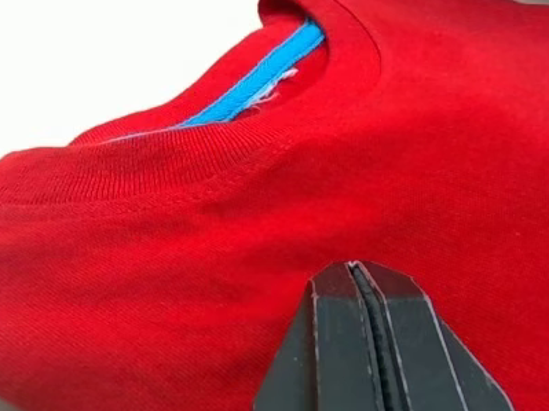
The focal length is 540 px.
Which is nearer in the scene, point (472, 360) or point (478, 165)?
point (472, 360)

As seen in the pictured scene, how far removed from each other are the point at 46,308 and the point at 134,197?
0.029 m

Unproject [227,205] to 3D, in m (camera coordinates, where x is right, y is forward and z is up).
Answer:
(-0.010, 0.113, 0.000)

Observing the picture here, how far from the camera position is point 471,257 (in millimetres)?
103

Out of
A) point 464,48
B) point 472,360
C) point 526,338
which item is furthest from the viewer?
point 464,48

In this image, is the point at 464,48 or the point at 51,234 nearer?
the point at 51,234

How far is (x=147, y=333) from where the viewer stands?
9.5cm

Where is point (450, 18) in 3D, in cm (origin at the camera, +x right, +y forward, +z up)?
(5.7, 17.8, 6.1)

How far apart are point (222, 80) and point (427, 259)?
0.093 meters

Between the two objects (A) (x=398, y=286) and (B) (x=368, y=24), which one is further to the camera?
(B) (x=368, y=24)

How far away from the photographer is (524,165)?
11.4 centimetres

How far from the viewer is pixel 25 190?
119 millimetres

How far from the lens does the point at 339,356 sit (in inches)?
2.54

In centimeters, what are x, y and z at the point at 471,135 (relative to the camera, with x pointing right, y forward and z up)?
(4.4, 12.0, 1.6)

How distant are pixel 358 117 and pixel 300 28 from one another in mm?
65

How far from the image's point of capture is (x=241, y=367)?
0.091 m

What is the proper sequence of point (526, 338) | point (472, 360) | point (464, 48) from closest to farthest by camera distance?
point (472, 360) < point (526, 338) < point (464, 48)

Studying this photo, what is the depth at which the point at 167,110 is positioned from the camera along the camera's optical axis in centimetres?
16.2

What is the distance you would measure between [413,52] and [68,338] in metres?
0.119

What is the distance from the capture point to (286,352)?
68mm

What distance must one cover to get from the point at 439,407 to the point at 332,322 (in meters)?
0.017

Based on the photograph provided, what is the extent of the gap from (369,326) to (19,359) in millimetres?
61

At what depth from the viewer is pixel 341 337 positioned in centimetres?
6.7
